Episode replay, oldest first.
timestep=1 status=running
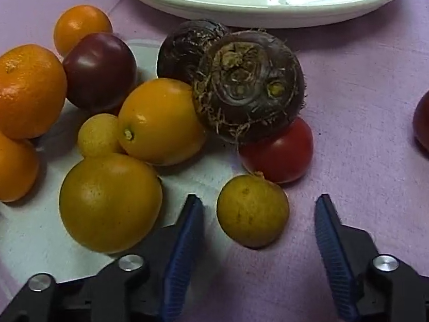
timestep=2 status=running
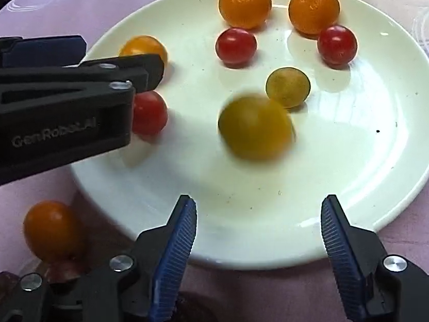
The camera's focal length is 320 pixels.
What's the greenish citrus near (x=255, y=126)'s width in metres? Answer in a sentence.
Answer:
That'd be about 0.045m.
